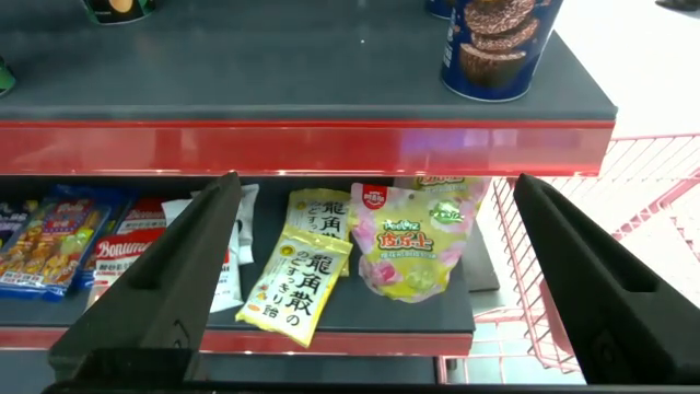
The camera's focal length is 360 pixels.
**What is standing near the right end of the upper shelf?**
A dark blue can

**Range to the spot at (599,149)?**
250 mm.

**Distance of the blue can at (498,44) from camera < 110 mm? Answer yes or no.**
No.

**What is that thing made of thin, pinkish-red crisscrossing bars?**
A wire cart or basket

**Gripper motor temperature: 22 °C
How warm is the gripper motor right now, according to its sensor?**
The gripper motor is at 22 °C.

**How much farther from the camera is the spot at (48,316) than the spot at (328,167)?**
347 mm.

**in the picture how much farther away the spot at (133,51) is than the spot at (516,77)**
76 mm.

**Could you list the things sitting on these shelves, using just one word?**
Snacks

